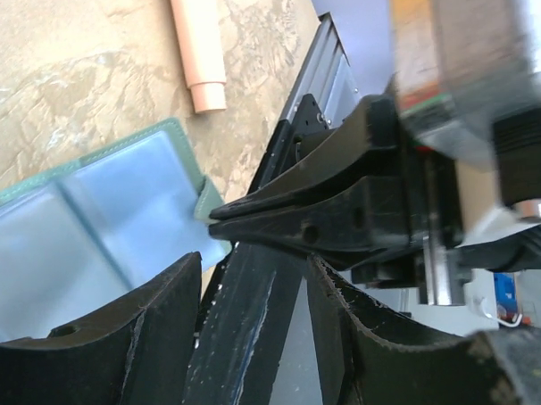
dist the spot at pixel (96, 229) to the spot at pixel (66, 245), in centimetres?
1.6 cm.
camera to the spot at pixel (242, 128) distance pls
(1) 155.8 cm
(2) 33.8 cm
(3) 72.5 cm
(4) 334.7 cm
2
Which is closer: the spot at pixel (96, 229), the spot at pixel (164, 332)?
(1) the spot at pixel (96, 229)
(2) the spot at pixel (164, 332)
2
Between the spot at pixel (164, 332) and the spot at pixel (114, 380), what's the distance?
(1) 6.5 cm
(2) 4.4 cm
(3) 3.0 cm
3
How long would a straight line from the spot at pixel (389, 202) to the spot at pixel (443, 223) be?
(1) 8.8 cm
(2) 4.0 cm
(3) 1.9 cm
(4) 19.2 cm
3
